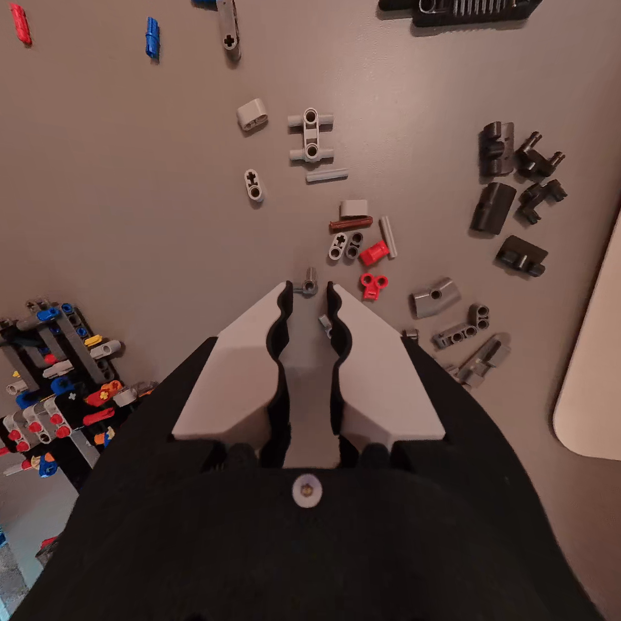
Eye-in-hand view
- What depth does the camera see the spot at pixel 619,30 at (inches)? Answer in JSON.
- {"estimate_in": 4.9}
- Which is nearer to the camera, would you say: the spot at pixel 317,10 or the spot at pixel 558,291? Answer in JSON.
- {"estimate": "spot at pixel 317,10"}
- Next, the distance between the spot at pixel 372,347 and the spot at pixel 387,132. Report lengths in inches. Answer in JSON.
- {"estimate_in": 4.8}
